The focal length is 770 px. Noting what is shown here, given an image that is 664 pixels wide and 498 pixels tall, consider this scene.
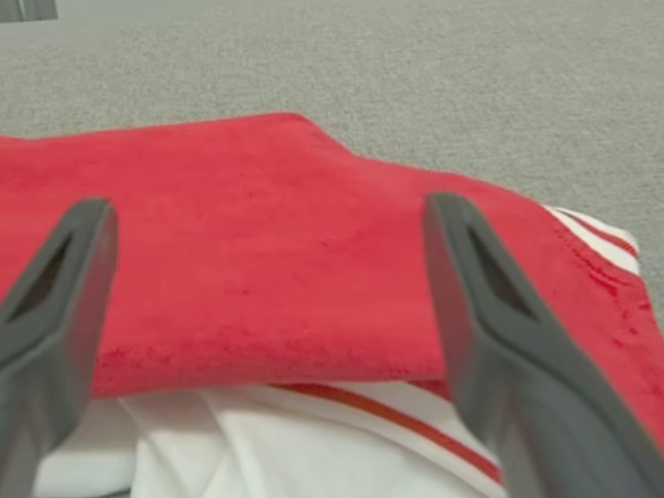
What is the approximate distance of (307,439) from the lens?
7.76 inches

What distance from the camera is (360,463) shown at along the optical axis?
0.199m

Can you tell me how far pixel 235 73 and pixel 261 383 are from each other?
0.217m

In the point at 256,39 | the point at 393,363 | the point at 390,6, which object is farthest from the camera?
the point at 390,6

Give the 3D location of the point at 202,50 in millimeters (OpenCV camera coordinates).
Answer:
(-67, -103, 388)

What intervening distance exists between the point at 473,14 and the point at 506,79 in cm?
8.5

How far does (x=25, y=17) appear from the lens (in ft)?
2.383

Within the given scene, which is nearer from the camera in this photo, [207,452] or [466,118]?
[207,452]

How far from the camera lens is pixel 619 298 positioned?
227 mm

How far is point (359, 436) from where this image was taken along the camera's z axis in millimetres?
202

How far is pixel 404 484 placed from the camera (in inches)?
7.91

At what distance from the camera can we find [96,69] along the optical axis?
0.369 metres

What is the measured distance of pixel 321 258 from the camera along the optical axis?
0.210 m

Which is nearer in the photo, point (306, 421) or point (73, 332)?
point (73, 332)

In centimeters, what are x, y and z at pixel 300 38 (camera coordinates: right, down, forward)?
(-1.6, -11.3, 40.4)

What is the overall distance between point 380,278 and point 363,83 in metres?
0.180

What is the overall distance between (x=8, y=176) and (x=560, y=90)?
0.253 m

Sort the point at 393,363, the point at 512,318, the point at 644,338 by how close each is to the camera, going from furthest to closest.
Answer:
the point at 644,338, the point at 393,363, the point at 512,318

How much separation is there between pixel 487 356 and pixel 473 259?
14 mm

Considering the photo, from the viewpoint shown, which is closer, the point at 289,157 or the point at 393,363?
the point at 393,363

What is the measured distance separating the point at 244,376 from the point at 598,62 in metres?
0.284

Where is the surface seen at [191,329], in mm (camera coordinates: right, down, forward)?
(-34, 20, 187)

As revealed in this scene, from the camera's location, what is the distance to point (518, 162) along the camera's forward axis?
317 millimetres
